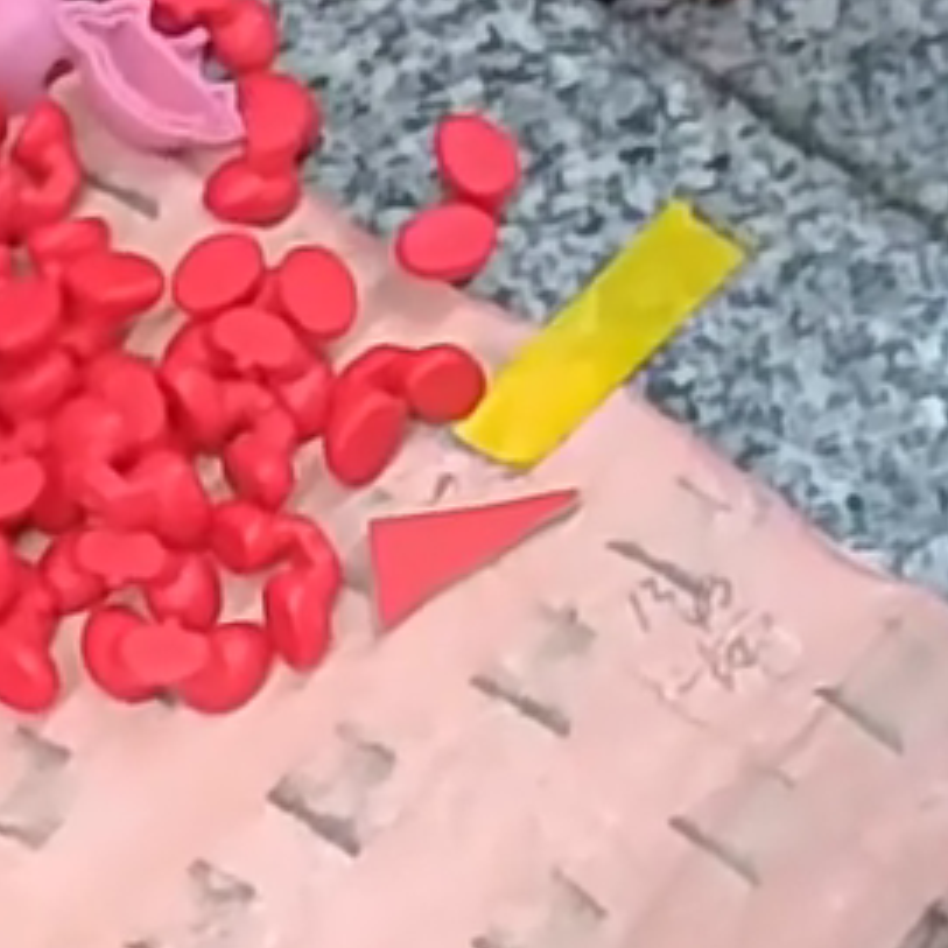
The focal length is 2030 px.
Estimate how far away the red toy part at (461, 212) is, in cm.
36.9
